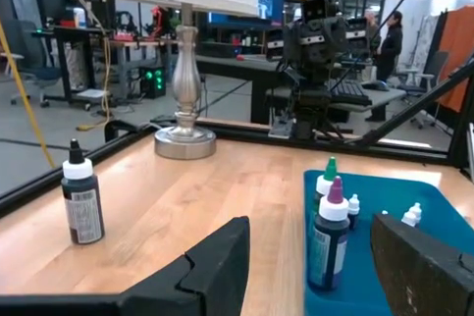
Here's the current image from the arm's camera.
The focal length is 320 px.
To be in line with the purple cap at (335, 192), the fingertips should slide 43 mm to the right.
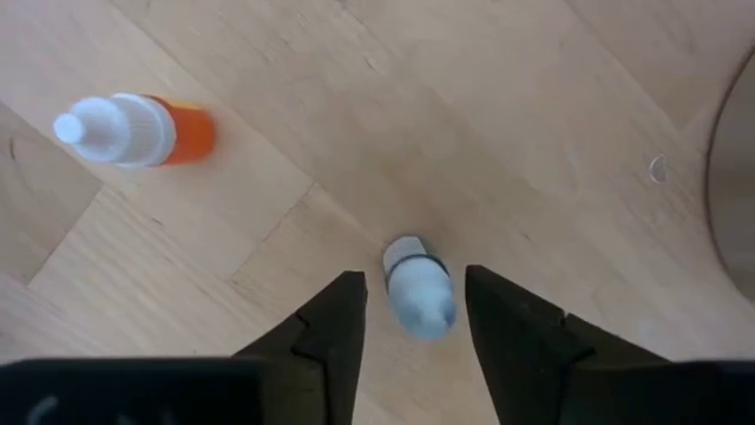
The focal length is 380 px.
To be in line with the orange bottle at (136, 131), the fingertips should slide 66 mm to the left.
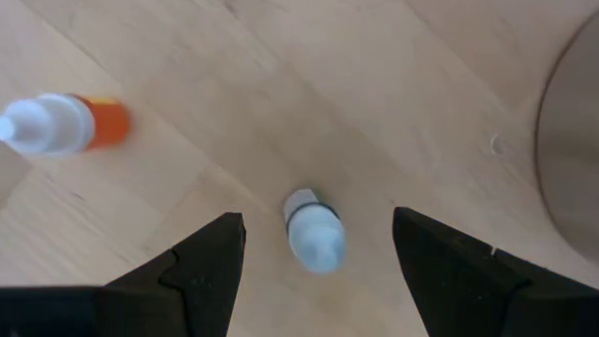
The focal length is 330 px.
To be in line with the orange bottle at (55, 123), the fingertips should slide 73 mm to the left.
